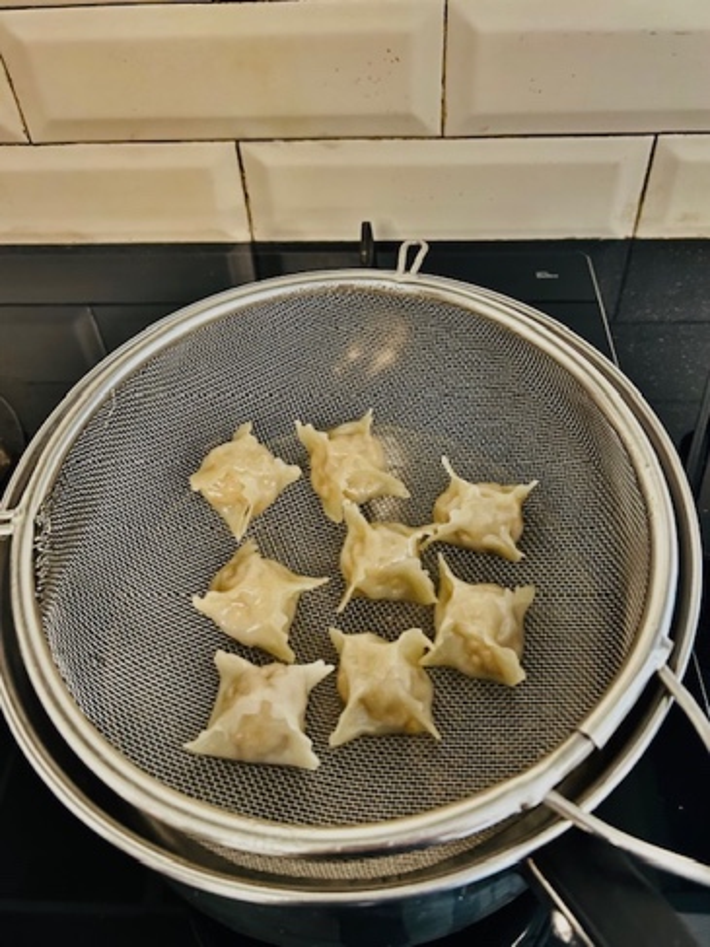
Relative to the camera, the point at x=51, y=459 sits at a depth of 52.6 centimetres.
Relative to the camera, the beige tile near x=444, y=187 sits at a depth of 59.8 centimetres.
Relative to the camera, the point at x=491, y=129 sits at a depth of 57.7 centimetres.
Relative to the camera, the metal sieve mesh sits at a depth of 59.0 centimetres.
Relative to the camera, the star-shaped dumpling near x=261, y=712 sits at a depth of 48.5 centimetres.
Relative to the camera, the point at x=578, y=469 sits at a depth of 54.9 centimetres.
